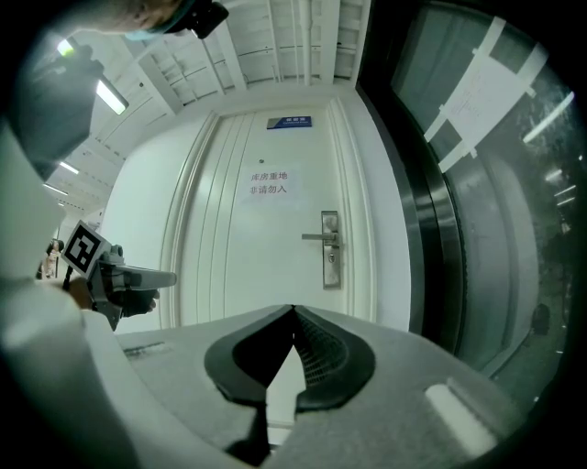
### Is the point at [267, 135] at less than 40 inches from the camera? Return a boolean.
True

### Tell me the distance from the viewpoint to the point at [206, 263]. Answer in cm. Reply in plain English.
Relative to the camera, the point at [206, 263] sits at a depth of 58.6 centimetres.

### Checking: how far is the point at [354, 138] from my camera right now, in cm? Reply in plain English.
Looking through the camera, the point at [354, 138] is about 63.3 centimetres away.

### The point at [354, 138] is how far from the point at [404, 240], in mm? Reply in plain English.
The segment joining the point at [404, 240] and the point at [354, 138] has a length of 580 millimetres.

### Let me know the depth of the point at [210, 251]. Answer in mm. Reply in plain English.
Along the camera's viewing axis, the point at [210, 251] is 597 millimetres out.

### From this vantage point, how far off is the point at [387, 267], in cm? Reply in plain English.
In camera coordinates, the point at [387, 267] has a depth of 48.8 centimetres.

